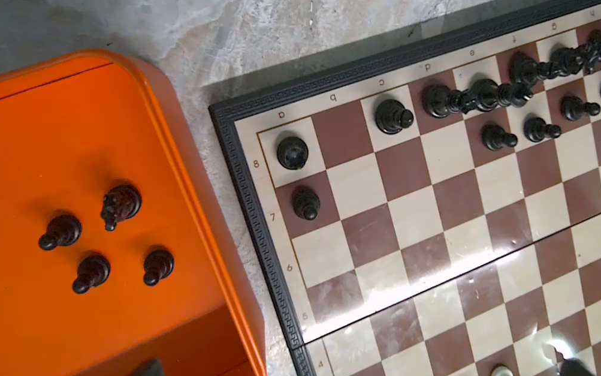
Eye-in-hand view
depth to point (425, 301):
0.264 m.
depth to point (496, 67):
0.238 m.
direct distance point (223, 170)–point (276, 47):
0.075 m.
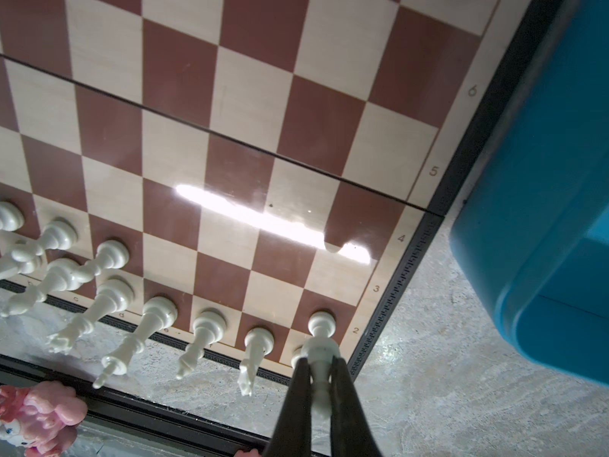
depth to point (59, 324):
0.217 m.
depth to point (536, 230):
0.080 m.
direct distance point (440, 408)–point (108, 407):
0.295 m.
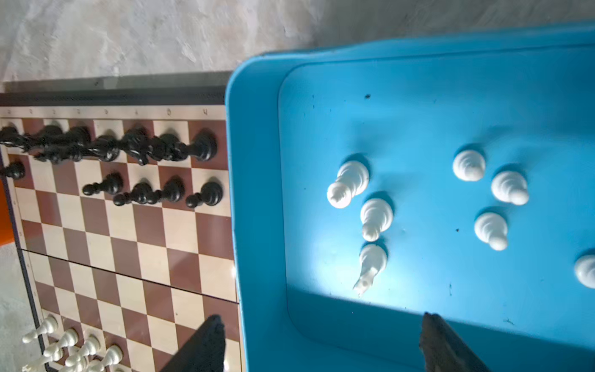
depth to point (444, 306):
0.174 m.
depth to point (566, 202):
0.136 m.
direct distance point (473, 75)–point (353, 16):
0.073 m.
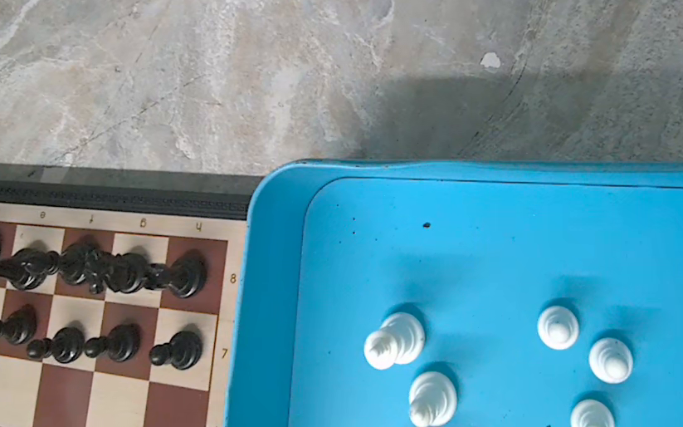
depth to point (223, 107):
0.293 m.
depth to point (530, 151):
0.239 m.
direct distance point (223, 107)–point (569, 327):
0.191 m.
